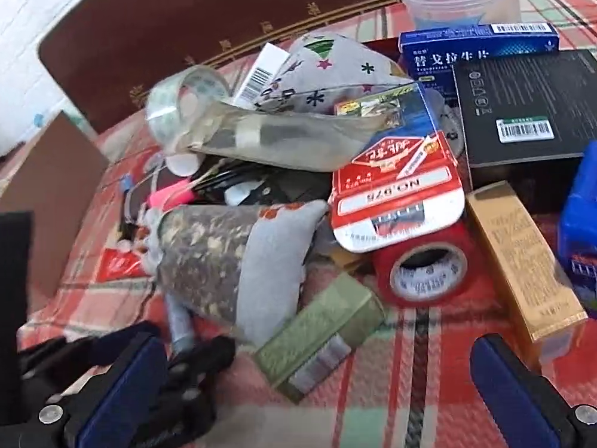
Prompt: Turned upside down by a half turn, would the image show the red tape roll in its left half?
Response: Yes

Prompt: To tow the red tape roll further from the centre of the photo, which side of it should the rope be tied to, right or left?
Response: Right

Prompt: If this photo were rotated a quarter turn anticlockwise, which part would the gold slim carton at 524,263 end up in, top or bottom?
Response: Top

